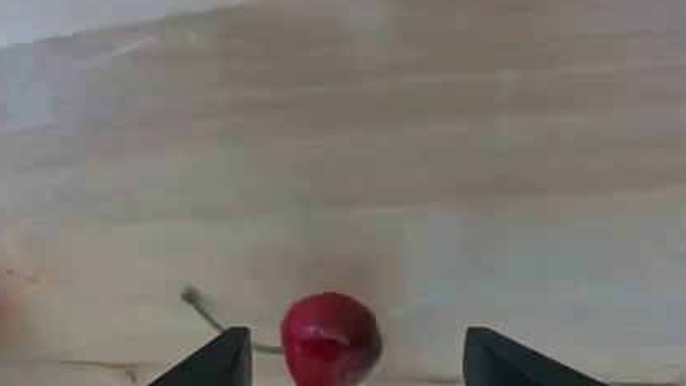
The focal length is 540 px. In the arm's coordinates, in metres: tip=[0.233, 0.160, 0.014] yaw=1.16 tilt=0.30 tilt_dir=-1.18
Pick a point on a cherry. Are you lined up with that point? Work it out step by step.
Cherry: pixel (330, 347)
Where the gripper would land: (383, 288)
Error right in the image ≈ -0.010 m
Error up in the image ≈ -0.005 m
Image right, in the arm's axes = (cos(yaw), sin(yaw)) = (cos(1.16), sin(1.16)) = (0.399, 0.917)
Image up, in the arm's axes = (-sin(yaw), cos(yaw)) = (-0.917, 0.399)
Move = error right * image right + error up * image up = -0.010 * (0.399, 0.917) + (-0.005) * (-0.917, 0.399) = (0.001, -0.011) m
New position = tip + move = (0.233, 0.160) + (0.001, -0.011) = (0.234, 0.149) m
Length of the move = sqrt(0.001^2 + (-0.011)^2) = 0.011 m
Lined up (within 0.02 m)? 0.011 < 0.02, so yes
